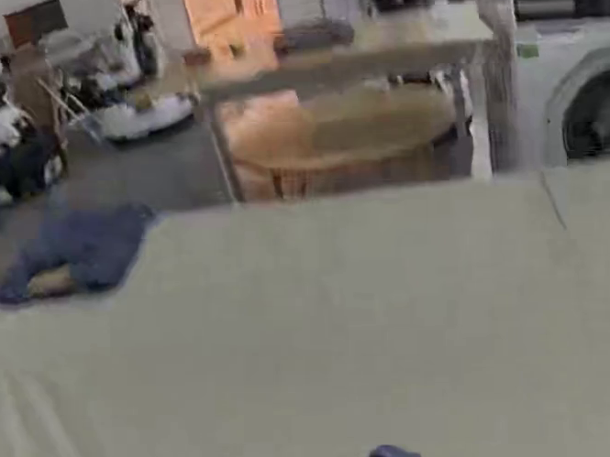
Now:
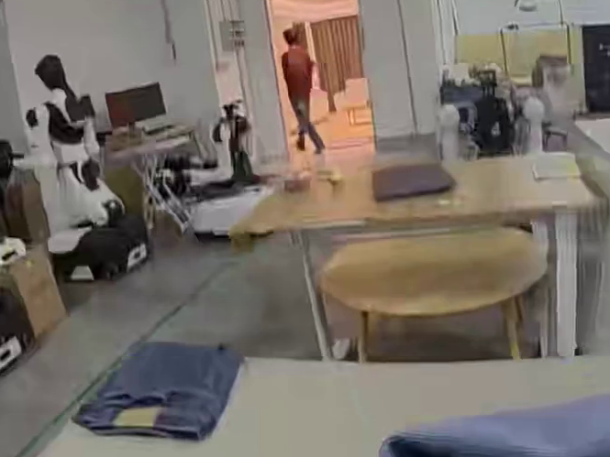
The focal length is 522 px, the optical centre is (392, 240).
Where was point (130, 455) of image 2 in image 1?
[47, 324]
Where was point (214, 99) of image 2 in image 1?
[115, 5]
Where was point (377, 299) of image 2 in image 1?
[286, 159]
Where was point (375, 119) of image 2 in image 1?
[281, 6]
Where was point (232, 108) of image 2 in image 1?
[133, 7]
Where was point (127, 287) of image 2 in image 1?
[45, 201]
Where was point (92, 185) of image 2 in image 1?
out of view
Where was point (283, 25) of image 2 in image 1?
out of view
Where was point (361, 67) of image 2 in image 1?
out of view
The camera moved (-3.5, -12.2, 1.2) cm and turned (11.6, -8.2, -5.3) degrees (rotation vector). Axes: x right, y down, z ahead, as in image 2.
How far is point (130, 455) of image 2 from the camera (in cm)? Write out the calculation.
Same point in image 1: (47, 324)
Lens distortion: too large to triangulate
Depth by eye: about 70.9 cm
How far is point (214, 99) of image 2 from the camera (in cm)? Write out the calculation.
Same point in image 1: (115, 5)
Lens distortion: too large to triangulate
Depth by eye: about 544.1 cm
